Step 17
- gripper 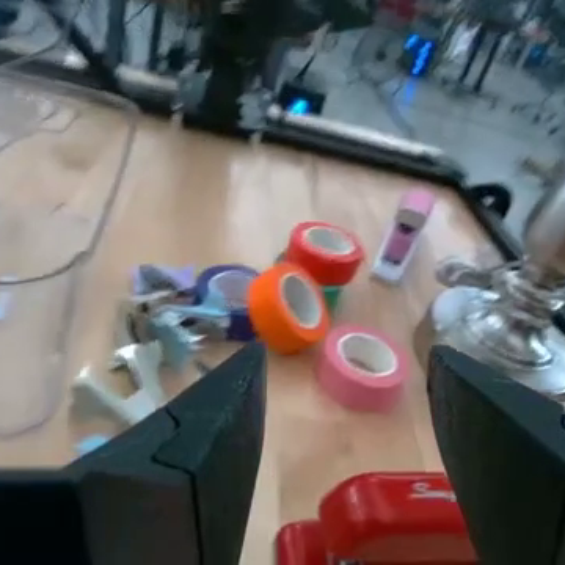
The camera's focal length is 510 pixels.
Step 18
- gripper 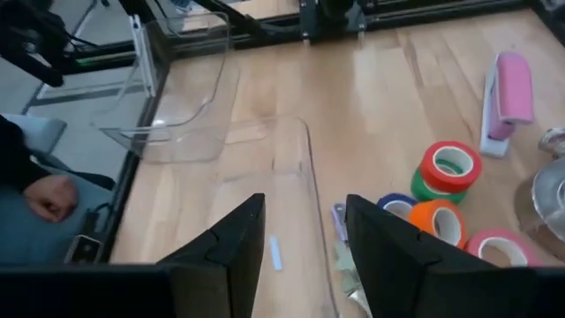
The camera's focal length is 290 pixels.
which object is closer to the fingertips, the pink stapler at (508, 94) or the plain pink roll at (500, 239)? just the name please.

plain pink roll

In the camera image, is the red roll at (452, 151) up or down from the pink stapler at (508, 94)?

down

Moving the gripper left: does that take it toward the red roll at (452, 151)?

No.

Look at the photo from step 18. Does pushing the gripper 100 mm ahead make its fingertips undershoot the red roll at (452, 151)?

Yes.

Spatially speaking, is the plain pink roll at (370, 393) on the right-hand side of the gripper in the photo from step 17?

Yes.

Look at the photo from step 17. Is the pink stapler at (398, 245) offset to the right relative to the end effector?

Yes.

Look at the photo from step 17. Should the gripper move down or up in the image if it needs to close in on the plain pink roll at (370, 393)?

down

